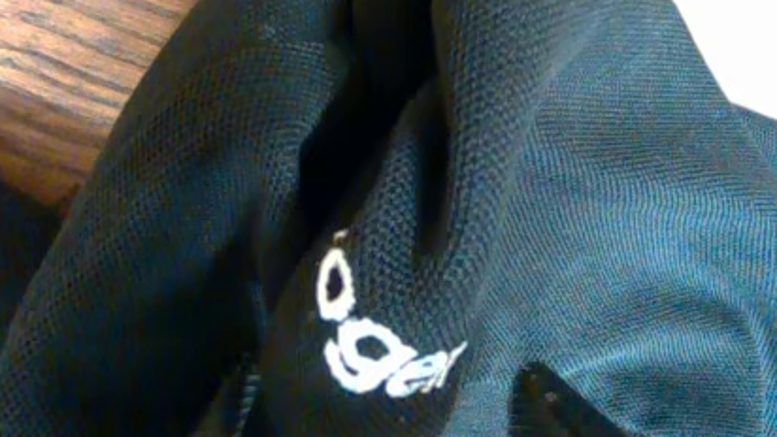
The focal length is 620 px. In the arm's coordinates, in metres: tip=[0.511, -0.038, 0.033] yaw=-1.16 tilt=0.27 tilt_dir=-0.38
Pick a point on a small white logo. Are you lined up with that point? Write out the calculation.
Small white logo: at (410, 373)
Going straight down, the gripper lands at: (350, 278)
Offset right in the picture ≈ -0.002 m
Offset up in the picture ≈ 0.018 m, ignoring height (the point only appears below the landing spot because of the viewpoint)
Picture right, in the arm's axes = (cos(yaw), sin(yaw)) = (cos(-1.16), sin(-1.16)) = (0.399, -0.917)
Picture up, in the arm's axes = (-sin(yaw), cos(yaw)) = (0.917, 0.399)
Move = offset right × picture right + offset up × picture up = -0.002 × (0.399, -0.917) + 0.018 × (0.917, 0.399) = (0.016, 0.009) m
New position = tip + move = (0.511, -0.038) + (0.016, 0.009) = (0.527, -0.029) m
Length of the move = √(0.016² + 0.009²) = 0.018 m
Lined up (within 0.02 m)? 0.018 < 0.02, so yes
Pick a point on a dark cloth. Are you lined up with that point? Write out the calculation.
Dark cloth: at (430, 121)
Going straight down, the gripper lands at: (350, 278)
Offset right in the picture ≈ 0.003 m
Offset up in the picture ≈ 0.044 m
Picture right, in the arm's axes = (cos(yaw), sin(yaw)) = (cos(-1.16), sin(-1.16)) = (0.399, -0.917)
Picture up, in the arm's axes = (-sin(yaw), cos(yaw)) = (0.917, 0.399)
Move = offset right × picture right + offset up × picture up = 0.003 × (0.399, -0.917) + 0.044 × (0.917, 0.399) = (0.042, 0.015) m
New position = tip + move = (0.511, -0.038) + (0.042, 0.015) = (0.553, -0.023) m
Length of the move = √(0.042² + 0.015²) = 0.045 m
Lined up (within 0.02 m)? 0.045 ≥ 0.02, so no
